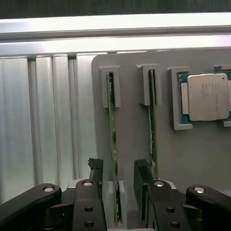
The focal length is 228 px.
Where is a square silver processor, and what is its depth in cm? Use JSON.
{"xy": [207, 97], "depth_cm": 20.8}
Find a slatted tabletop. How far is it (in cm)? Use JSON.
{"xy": [12, 128], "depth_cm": 22.2}
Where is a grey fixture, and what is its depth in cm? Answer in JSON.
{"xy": [197, 161], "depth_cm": 22.3}
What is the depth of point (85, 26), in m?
0.223
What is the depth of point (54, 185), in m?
0.102
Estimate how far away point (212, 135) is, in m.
0.222
